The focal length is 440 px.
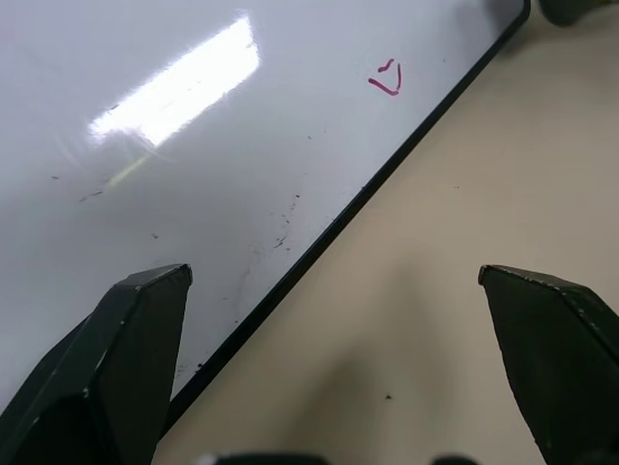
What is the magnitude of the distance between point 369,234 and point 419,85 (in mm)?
66

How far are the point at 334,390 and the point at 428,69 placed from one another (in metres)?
0.13

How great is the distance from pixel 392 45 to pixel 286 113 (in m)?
0.06

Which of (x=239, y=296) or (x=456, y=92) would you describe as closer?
(x=239, y=296)

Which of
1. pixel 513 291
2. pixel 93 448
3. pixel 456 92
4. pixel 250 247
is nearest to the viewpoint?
pixel 93 448

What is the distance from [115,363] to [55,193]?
0.196 feet

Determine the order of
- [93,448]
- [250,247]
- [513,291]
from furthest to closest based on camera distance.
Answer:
[250,247]
[513,291]
[93,448]

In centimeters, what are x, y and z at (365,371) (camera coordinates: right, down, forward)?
(1.7, 4.1, 13.0)

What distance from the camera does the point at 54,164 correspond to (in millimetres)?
104

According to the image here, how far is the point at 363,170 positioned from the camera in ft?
0.50

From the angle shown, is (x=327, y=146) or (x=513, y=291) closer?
(x=513, y=291)

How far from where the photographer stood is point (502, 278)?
0.318 feet

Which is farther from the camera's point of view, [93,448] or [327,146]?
[327,146]

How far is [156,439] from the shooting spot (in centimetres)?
7.6

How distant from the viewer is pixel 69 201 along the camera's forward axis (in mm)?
105

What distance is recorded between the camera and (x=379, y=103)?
0.524 feet

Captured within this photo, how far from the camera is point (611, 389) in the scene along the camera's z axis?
0.209 ft

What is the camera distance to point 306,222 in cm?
13.7

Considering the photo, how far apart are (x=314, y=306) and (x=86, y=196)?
0.07 meters

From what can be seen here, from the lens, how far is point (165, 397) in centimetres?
8.2

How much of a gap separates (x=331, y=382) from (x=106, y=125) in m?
0.09

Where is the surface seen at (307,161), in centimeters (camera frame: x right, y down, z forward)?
(-0.1, -2.2, 14.0)

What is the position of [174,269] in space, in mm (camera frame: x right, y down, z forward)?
(-28, 8, 91)
